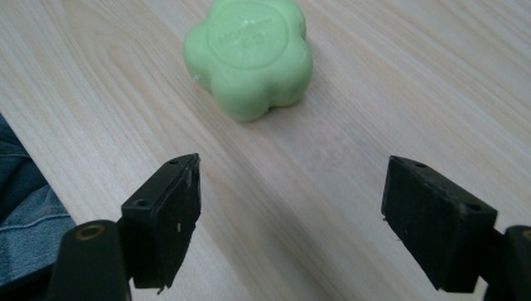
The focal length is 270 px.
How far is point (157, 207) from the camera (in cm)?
6.5
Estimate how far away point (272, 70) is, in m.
0.124
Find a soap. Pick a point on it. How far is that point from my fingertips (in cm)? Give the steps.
Where the fingertips would meet: at (286, 166), depth: about 11.2 cm
Soap: at (249, 63), depth: about 12.4 cm
Forward = object depth - fingertip depth = 12.4 - 11.2 = 1.2 cm
Right of the fingertips: about -1.6 cm
Down from the fingertips: about -4.6 cm
Distance = sqrt(forward^2 + right^2 + down^2) = sqrt(1.2^2 + (-1.6)^2 + (-4.6)^2) = 5.0 cm
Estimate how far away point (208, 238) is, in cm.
13.8
